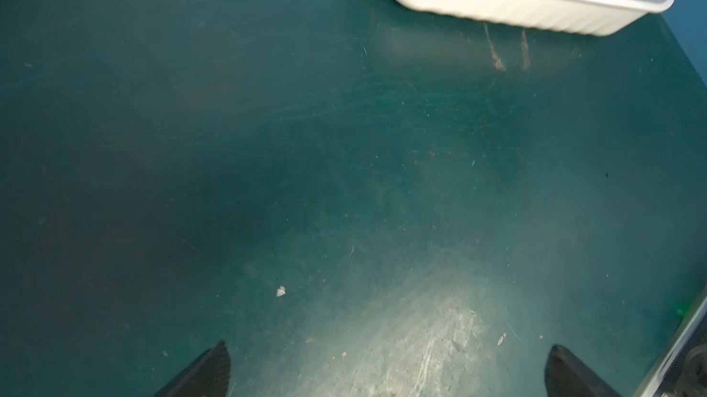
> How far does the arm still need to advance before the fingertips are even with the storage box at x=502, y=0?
11.2 inches.
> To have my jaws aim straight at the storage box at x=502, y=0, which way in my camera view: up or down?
Up.
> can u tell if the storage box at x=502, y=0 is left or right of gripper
Right.
